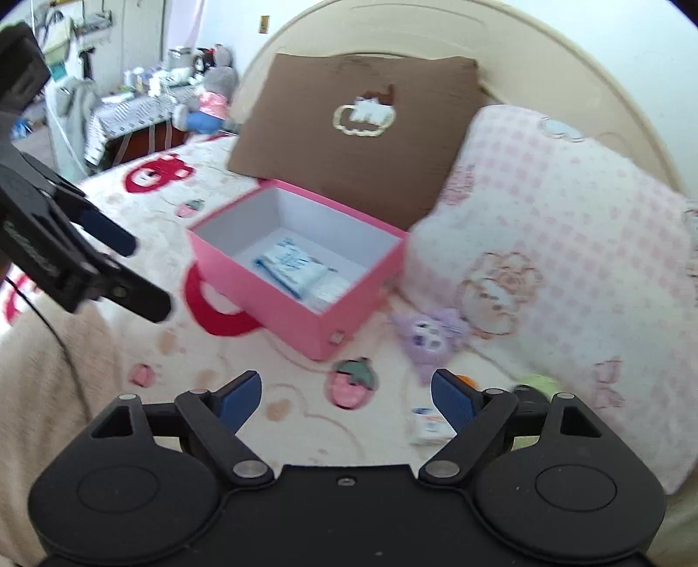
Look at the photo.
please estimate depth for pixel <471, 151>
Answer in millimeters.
approx. 430 millimeters
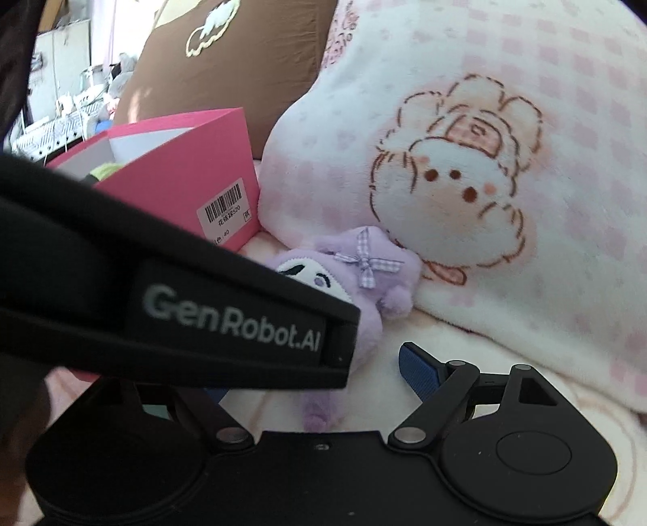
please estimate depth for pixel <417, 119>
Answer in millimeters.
approx. 153 millimeters
